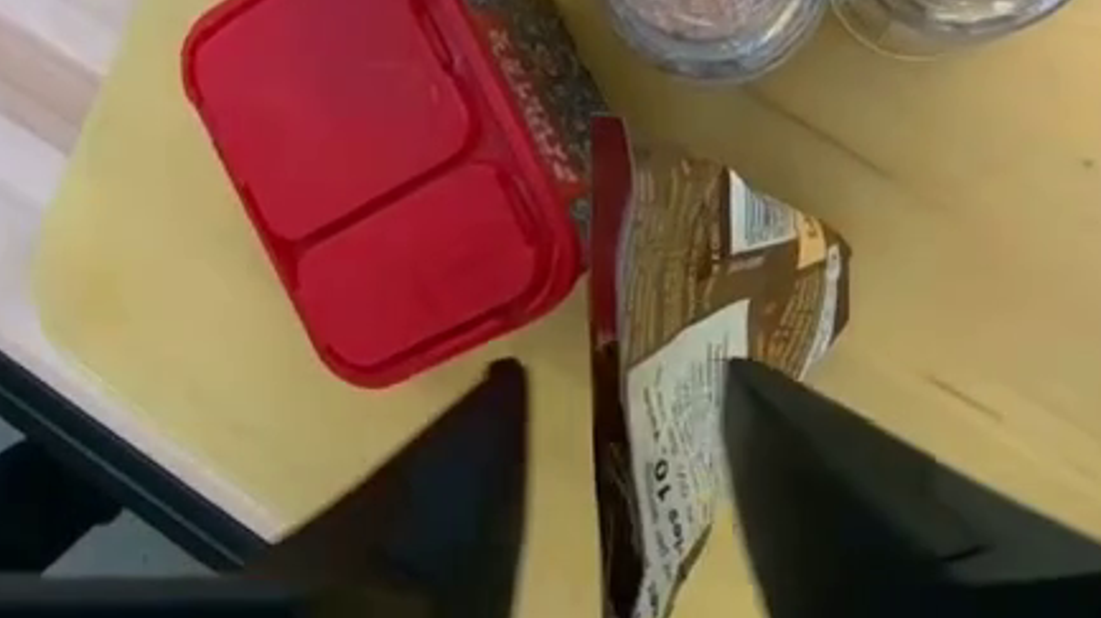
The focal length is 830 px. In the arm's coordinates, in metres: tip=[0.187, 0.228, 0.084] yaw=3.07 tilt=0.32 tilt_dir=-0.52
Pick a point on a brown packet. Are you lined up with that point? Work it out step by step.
Brown packet: at (703, 385)
Where the gripper would land: (644, 406)
Gap right in the picture ≈ 0.007 m
Gap up in the picture ≈ 0.001 m
Picture right, in the arm's axes = (cos(yaw), sin(yaw)) = (cos(3.07), sin(3.07)) = (-0.997, 0.072)
Picture up, in the arm's axes = (-sin(yaw), cos(yaw)) = (-0.072, -0.997)
Move = gap right * picture right + gap up * picture up = 0.007 * (-0.997, 0.072) + 0.001 * (-0.072, -0.997) = (-0.007, 0.000) m
New position = tip + move = (0.187, 0.228) + (-0.007, 0.000) = (0.180, 0.228) m
Distance to move = sqrt((-0.007)^2 + 0.000^2) = 0.007 m
Lined up (within 0.02 m)? 0.007 < 0.02, so yes
